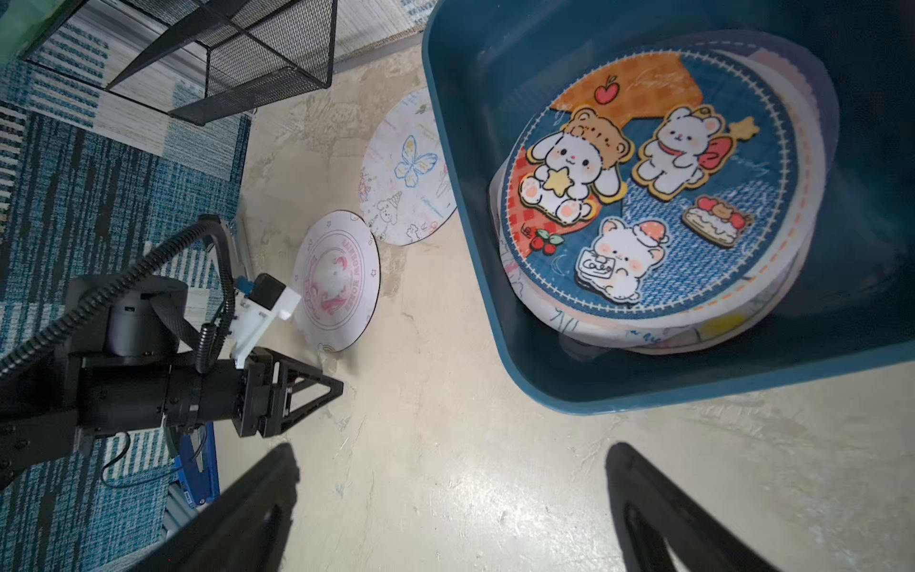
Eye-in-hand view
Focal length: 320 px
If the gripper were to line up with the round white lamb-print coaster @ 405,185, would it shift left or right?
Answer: left
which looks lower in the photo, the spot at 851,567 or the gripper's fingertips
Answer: the spot at 851,567
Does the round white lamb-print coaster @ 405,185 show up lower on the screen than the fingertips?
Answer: no
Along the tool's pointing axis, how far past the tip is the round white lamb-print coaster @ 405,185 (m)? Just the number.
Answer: 0.339
